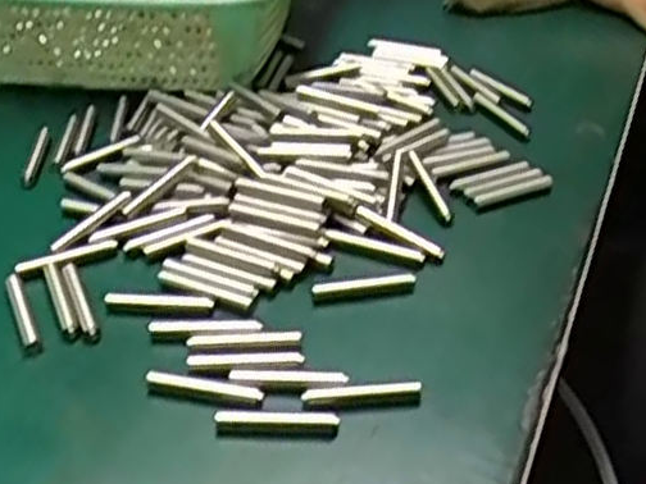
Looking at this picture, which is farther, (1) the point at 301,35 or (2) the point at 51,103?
(1) the point at 301,35

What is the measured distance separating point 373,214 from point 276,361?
11.3 cm

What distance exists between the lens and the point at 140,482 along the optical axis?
36.8 cm

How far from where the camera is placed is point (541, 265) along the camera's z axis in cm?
48.5

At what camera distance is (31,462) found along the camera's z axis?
0.372m

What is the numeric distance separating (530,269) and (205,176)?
17.1cm

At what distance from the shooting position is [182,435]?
15.25 inches

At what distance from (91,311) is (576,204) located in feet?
0.844

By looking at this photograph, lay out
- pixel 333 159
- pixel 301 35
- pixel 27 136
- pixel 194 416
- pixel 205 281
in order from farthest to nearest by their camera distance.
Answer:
pixel 301 35 → pixel 27 136 → pixel 333 159 → pixel 205 281 → pixel 194 416

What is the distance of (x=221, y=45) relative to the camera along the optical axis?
55.4 centimetres

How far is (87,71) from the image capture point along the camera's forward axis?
0.579m

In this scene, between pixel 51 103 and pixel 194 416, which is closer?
pixel 194 416

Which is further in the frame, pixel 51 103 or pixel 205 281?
pixel 51 103

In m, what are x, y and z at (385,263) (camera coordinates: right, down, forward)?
(0.030, 0.010, 0.468)

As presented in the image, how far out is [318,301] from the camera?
0.453 meters

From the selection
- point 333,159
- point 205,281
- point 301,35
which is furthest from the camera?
point 301,35

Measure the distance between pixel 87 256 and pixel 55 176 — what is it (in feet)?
0.261

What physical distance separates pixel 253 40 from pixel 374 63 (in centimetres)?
9.9

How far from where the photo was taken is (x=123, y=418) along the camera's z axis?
39.3 centimetres

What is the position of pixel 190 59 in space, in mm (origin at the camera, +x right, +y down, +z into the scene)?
(-77, -106, 565)

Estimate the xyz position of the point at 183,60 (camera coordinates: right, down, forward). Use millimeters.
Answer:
(-81, -106, 566)

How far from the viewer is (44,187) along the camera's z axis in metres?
0.519

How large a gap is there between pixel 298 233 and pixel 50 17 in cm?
20.4
